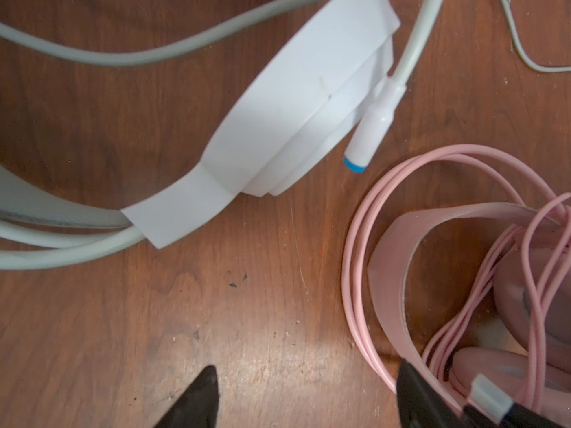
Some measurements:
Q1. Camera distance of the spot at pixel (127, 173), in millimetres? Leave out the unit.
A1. 157

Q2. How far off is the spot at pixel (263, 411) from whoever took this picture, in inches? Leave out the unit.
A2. 7.1

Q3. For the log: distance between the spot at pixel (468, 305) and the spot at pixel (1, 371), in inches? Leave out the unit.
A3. 12.1

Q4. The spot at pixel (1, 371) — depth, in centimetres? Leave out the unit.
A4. 14.6

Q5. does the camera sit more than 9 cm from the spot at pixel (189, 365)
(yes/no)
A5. Yes.

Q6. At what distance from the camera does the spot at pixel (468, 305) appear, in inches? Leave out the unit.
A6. 8.8

